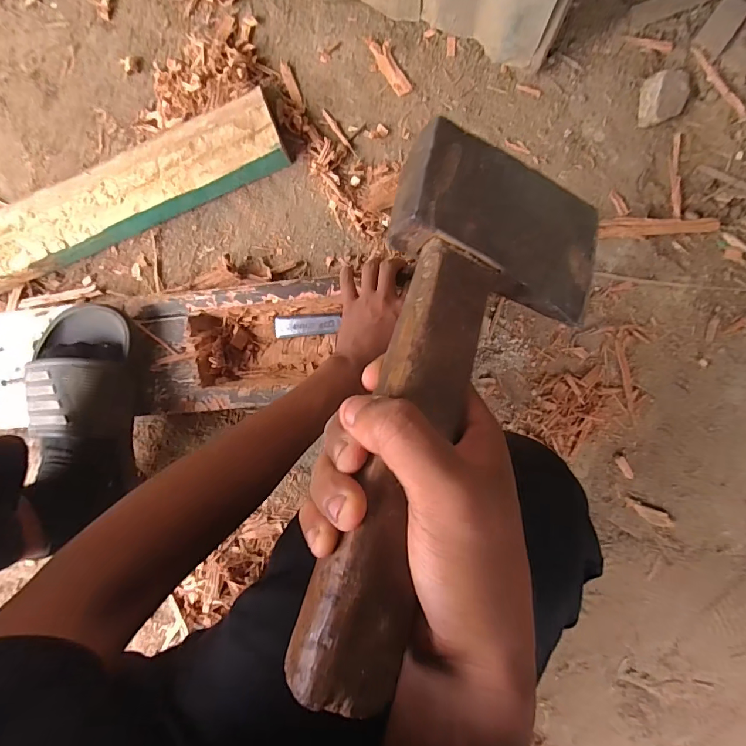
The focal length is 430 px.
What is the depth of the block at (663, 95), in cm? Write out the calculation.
Edge pixels: (663, 69), (663, 122)
True size across the view: about 5.8 cm
Size in the image = 122 - 69 = 53 px
Depth = focal length * true size / size in the image = 430 * 5.8 / 53 = 47.1 cm
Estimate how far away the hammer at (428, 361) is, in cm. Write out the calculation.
Edge pixels: (502, 149), (365, 717)
True size across the view: about 26.1 cm
Size in the image = sqrt((502 - 365)^2 + (717 - 149)^2) = 584 px
Depth = focal length * true size / size in the image = 430 * 26.1 / 584 = 19.2 cm
